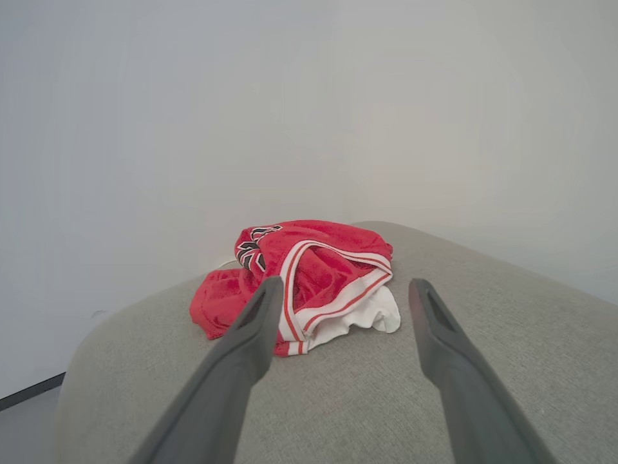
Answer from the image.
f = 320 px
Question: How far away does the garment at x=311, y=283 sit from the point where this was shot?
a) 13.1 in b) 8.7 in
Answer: a)

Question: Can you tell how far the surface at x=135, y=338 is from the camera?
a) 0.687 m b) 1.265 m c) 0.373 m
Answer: c)

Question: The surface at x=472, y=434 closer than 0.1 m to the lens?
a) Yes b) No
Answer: a)

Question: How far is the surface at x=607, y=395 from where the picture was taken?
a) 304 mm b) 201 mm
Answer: b)

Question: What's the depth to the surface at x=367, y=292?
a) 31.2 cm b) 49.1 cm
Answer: a)

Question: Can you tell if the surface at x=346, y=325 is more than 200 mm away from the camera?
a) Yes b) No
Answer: a)

